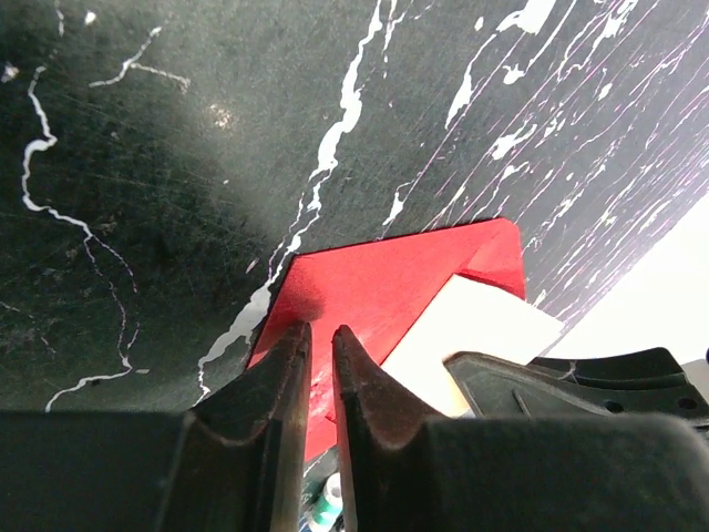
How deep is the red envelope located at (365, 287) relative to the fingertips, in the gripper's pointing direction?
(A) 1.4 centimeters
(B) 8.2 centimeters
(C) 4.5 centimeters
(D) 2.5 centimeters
(A)
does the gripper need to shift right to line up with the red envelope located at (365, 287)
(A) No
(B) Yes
(B)
